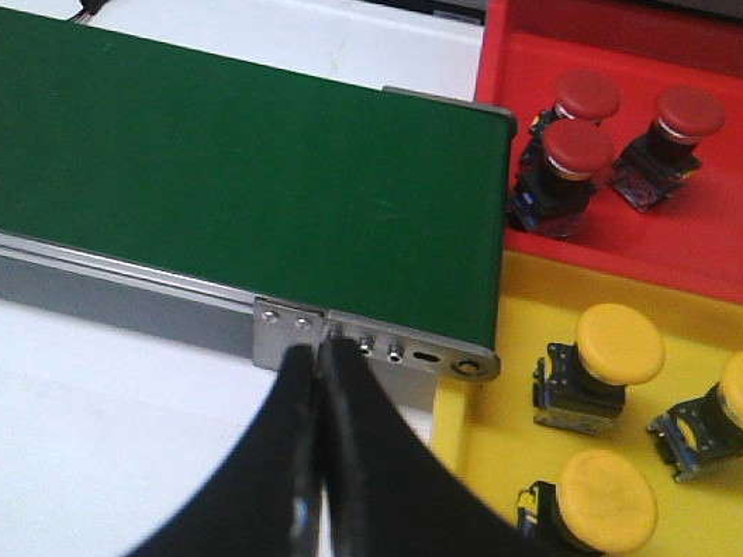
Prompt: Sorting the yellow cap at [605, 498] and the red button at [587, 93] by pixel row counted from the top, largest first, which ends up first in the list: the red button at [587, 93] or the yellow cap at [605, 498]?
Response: the yellow cap

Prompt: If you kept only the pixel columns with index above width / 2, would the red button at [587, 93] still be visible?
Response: yes

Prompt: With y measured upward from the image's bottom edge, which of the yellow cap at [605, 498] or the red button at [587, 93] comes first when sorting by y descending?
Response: the red button

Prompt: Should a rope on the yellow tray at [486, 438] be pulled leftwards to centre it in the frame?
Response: yes

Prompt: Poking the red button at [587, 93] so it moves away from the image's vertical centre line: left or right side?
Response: left

